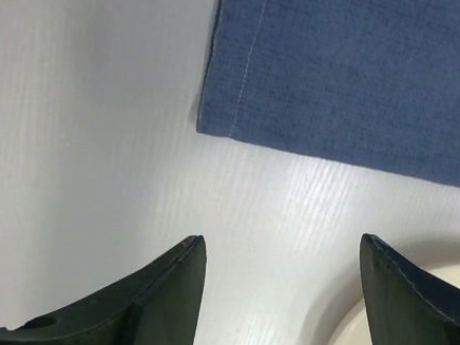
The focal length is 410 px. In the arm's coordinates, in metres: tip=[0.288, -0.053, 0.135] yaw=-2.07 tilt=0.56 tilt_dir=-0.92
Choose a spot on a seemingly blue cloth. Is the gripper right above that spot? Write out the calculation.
Seemingly blue cloth: pixel (445, 59)
Going straight down, the gripper lands at: (236, 155)
Gap right in the image ≈ 0.135 m
Gap up in the image ≈ 0.054 m
Image right, in the arm's axes = (cos(yaw), sin(yaw)) = (cos(-2.07), sin(-2.07)) = (-0.479, -0.878)
Image up, in the arm's axes = (-sin(yaw), cos(yaw)) = (0.878, -0.479)
Move = gap right × image right + gap up × image up = 0.135 × (-0.479, -0.878) + 0.054 × (0.878, -0.479) = (-0.017, -0.144) m
New position = tip + move = (0.288, -0.053) + (-0.017, -0.144) = (0.271, -0.197) m
Distance to move = √((-0.017)² + (-0.144)²) = 0.145 m
Lined up (within 0.02 m)? 0.145 ≥ 0.02, so no
